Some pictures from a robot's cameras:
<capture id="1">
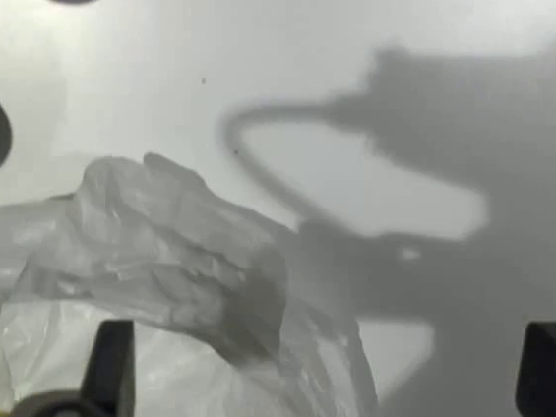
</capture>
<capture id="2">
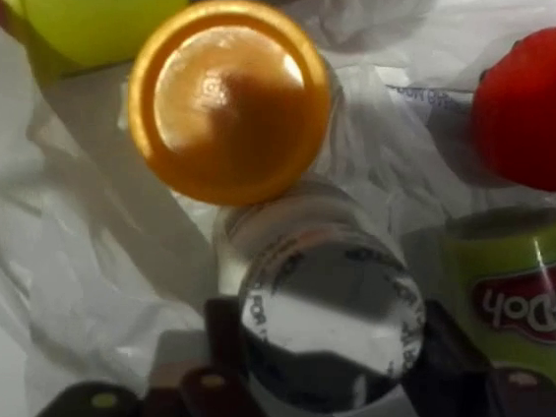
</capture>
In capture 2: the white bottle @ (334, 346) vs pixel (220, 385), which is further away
the white bottle @ (334, 346)
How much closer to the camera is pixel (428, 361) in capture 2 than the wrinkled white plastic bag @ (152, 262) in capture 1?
13.2 centimetres
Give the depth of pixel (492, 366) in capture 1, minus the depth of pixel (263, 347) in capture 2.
22.3 centimetres
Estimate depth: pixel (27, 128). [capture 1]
32.9 centimetres
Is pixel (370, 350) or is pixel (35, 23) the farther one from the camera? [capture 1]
pixel (370, 350)
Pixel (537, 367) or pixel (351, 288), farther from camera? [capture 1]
pixel (351, 288)
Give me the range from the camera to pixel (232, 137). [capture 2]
18.1 centimetres
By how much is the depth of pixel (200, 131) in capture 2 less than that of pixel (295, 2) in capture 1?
14.6 centimetres
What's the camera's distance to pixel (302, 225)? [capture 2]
16.9 centimetres
